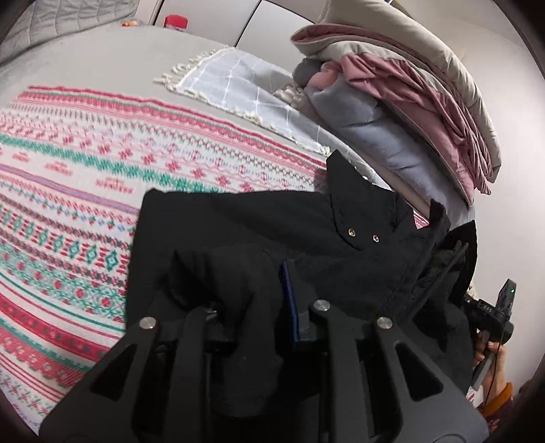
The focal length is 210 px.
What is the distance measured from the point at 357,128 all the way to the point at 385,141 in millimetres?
82

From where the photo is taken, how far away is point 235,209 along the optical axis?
16.6 cm

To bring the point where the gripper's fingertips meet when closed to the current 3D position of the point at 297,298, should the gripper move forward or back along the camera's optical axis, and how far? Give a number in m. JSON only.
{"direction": "back", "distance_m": 0.043}

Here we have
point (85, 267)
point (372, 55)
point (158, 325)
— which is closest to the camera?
point (158, 325)

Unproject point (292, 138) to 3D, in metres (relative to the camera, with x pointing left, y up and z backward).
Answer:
(-0.051, 0.139, -0.341)

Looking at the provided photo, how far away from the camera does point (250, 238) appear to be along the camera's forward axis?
0.529 feet

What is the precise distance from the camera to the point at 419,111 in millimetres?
346

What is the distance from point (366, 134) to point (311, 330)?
46.7 centimetres

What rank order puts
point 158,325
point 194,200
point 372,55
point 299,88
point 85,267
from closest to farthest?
1. point 158,325
2. point 85,267
3. point 194,200
4. point 372,55
5. point 299,88

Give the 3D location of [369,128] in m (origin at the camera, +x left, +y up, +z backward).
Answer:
(-0.245, 0.208, -0.405)

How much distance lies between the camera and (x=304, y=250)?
6.83 inches

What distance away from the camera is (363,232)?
0.220m

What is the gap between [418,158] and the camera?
17.15 inches

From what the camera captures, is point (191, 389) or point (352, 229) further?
point (352, 229)

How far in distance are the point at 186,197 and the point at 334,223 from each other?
144 mm

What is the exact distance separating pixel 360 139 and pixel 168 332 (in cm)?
49.5

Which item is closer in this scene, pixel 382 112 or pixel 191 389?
pixel 191 389

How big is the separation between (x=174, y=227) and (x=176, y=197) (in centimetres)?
2.7

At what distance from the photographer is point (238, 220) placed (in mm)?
165

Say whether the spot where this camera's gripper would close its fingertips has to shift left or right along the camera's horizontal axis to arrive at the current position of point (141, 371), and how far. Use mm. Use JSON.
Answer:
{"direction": "left", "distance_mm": 36}

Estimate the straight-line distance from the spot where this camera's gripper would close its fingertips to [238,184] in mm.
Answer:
118

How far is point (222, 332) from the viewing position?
76 mm

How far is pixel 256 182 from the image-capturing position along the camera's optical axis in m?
0.236

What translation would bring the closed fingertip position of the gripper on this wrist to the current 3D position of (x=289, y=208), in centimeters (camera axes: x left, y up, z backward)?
(-2.5, 4.5, -6.0)

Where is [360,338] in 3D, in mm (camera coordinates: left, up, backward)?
(-38, -47, -66)

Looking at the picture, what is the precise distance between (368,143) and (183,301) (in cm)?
48.6
